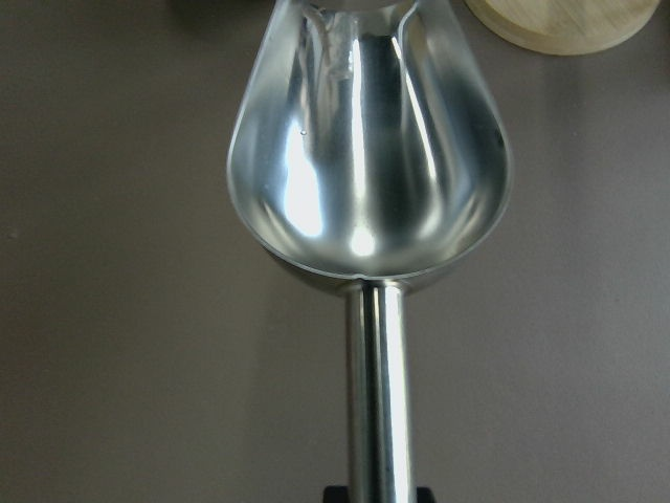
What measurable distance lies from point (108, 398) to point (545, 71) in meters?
0.34

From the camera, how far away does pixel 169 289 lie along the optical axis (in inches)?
11.70

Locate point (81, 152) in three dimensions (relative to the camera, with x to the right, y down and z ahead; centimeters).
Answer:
(-17.0, -6.5, 32.2)

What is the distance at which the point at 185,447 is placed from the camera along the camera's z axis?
27.5 centimetres

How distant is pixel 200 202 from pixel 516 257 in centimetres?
19.9

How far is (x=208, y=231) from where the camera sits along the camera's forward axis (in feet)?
1.00

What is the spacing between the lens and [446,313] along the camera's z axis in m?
0.29

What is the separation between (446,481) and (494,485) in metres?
0.03

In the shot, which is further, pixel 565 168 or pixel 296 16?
pixel 565 168

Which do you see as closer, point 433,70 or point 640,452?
point 433,70

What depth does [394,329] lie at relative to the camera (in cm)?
10.8

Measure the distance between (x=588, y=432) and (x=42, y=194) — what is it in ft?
1.19

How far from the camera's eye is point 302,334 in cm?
28.7

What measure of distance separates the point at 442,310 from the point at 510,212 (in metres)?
0.07

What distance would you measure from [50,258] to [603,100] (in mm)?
368

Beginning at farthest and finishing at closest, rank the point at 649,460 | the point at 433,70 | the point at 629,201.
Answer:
the point at 629,201, the point at 649,460, the point at 433,70

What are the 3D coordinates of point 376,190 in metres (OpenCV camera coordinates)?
(0.011, -0.016, 0.129)

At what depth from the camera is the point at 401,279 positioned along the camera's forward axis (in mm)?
112

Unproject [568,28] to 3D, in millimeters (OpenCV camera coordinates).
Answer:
(154, -146, 319)

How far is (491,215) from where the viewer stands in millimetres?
125

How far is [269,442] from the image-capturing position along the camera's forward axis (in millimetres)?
274

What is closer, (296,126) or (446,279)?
(296,126)

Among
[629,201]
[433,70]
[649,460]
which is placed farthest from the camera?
[629,201]
